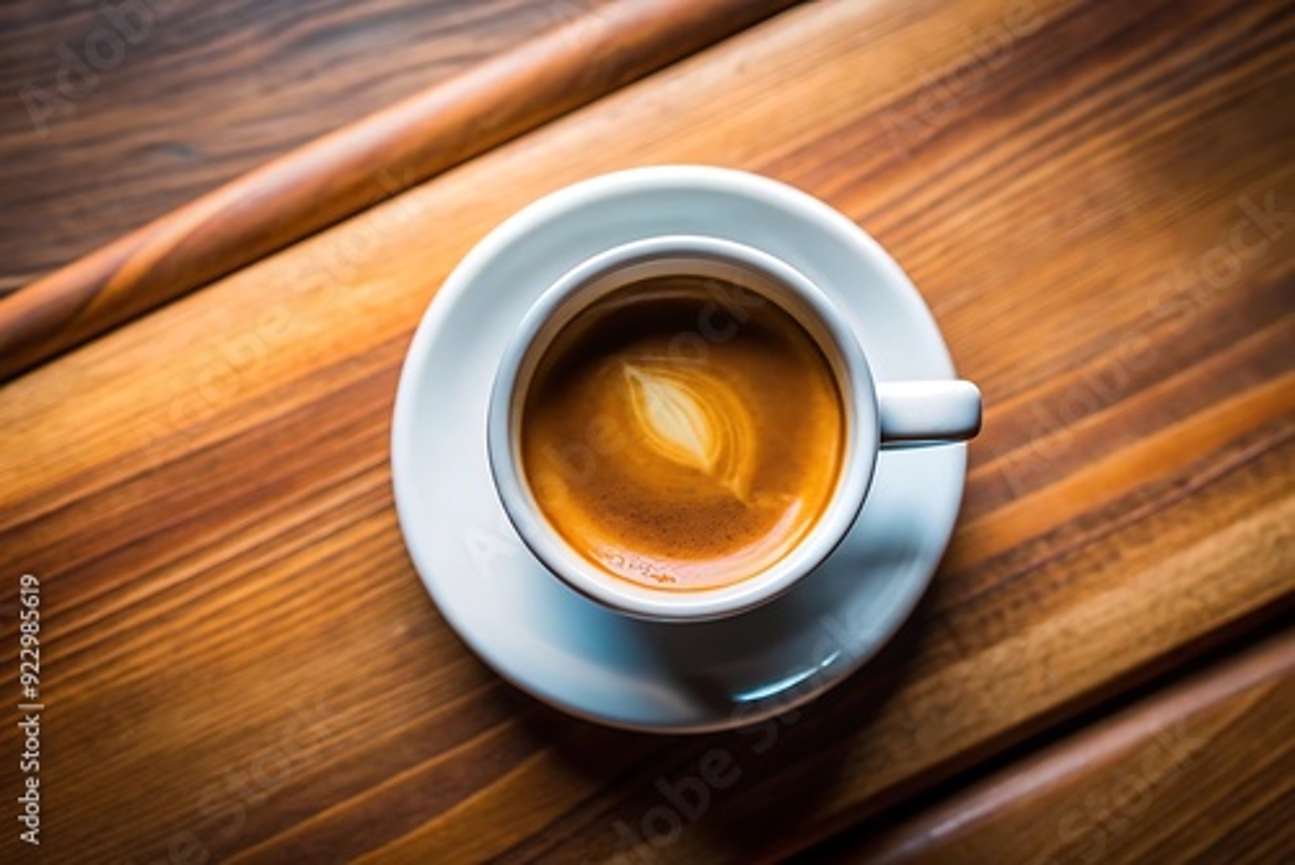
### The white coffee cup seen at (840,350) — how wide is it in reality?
I'd put it at 7.9 centimetres.

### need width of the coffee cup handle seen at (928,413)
I'd estimate 1.3 centimetres.

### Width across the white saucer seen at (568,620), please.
It's about 12.8 centimetres across.

